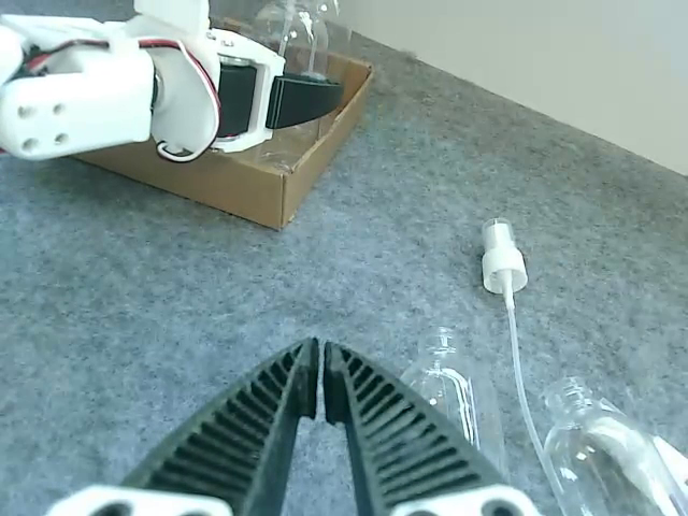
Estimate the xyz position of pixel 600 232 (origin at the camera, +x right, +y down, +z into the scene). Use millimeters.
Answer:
(161, -17, 321)

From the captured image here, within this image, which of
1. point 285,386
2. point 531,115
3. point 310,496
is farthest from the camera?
point 531,115

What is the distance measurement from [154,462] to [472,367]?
6.98 inches

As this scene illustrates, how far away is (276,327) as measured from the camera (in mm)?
232

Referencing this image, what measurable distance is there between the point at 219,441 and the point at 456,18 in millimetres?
427

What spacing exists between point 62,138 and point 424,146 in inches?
9.77

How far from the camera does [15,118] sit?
0.149m

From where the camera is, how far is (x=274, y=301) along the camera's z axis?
0.795 feet

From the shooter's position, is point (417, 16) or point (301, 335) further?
point (417, 16)

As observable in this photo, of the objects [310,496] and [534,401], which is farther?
[534,401]

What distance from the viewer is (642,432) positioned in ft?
0.711

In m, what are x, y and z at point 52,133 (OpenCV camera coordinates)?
(-0.100, -0.041, 0.160)

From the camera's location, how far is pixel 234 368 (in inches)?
8.44

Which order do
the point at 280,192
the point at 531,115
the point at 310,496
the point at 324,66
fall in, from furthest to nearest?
the point at 531,115 → the point at 324,66 → the point at 280,192 → the point at 310,496

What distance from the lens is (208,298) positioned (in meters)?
0.237

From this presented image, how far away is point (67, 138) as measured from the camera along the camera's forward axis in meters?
0.165

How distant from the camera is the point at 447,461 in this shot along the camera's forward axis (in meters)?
0.085

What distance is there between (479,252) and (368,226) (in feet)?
0.225

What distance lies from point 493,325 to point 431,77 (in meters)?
0.271

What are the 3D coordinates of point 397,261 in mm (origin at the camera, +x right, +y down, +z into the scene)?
(23, 2, 274)

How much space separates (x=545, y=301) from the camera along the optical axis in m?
0.270

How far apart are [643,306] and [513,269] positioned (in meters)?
0.088

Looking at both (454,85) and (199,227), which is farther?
(454,85)
